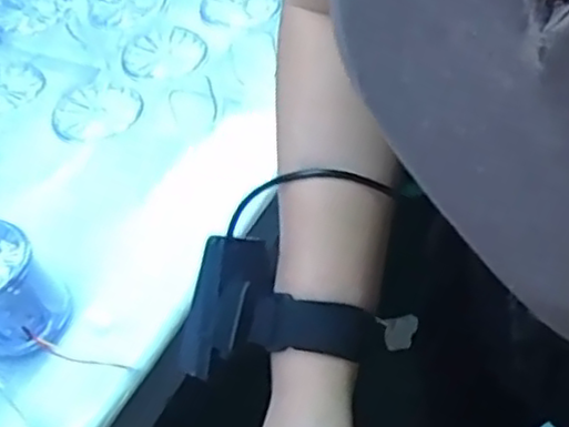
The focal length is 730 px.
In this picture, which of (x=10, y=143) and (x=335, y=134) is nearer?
(x=335, y=134)

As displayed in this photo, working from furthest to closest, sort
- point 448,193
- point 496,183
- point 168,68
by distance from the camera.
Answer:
1. point 168,68
2. point 448,193
3. point 496,183

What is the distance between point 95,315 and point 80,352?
26 millimetres

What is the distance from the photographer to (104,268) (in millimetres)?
484

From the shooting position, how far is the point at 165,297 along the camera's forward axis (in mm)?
498

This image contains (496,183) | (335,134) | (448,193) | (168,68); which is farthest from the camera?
(168,68)

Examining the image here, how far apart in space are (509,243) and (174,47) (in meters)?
0.36

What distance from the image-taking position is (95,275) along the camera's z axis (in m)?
0.48

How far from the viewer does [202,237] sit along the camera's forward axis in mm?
522

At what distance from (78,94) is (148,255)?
0.356 feet

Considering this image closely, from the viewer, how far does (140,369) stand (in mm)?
418

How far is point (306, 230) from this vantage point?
338mm

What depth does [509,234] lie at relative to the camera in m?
0.20

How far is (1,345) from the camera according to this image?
411 mm

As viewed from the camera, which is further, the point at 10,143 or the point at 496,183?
the point at 10,143

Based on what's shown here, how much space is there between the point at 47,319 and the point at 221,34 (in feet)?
0.76

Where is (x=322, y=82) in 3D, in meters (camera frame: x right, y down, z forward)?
(0.019, -0.059, 0.345)

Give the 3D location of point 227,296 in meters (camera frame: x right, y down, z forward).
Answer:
(-0.025, 0.039, 0.342)

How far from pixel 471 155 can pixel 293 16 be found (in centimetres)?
18.1

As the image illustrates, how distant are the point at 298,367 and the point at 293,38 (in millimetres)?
154

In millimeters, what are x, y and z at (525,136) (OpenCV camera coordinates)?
(60, -19, 178)

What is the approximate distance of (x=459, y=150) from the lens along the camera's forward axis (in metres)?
0.20
